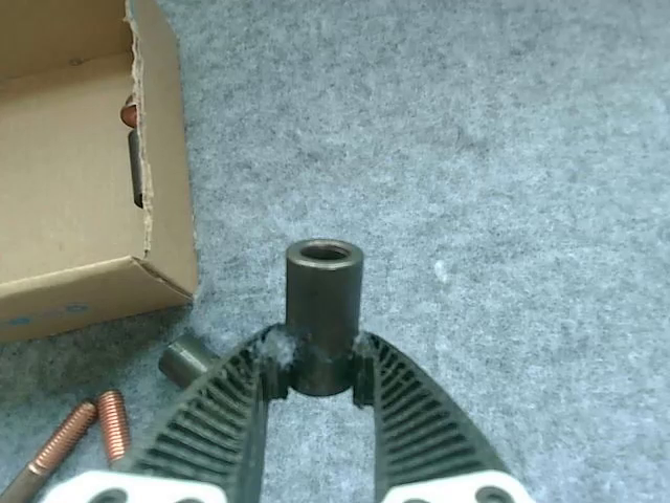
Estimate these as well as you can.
depth of the point at column 428, row 265 = 0.196 m
the box located at column 94, row 156 or the black sleeve located at column 324, row 303 farther away = The box
closer to viewer the point at column 370, row 478 vs the point at column 262, row 230 = The point at column 370, row 478
which nearer the point at column 336, row 296 vs the point at column 515, row 351 = The point at column 336, row 296
distance from the box located at column 94, row 156 to the black sleeve located at column 324, row 303 = 0.183 m
depth at the point at column 604, row 210 = 0.196 m
the point at column 177, row 150 camera depth = 0.211 m
